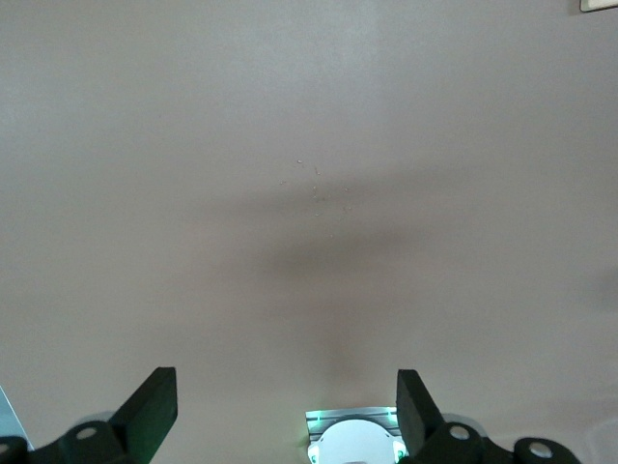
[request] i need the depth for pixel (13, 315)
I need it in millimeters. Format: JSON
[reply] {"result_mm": 660}
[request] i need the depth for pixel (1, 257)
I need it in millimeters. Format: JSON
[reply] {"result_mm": 622}
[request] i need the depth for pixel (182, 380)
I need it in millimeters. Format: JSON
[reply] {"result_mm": 691}
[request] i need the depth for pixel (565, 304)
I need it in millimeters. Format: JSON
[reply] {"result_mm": 602}
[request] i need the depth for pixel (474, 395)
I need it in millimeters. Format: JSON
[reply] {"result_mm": 671}
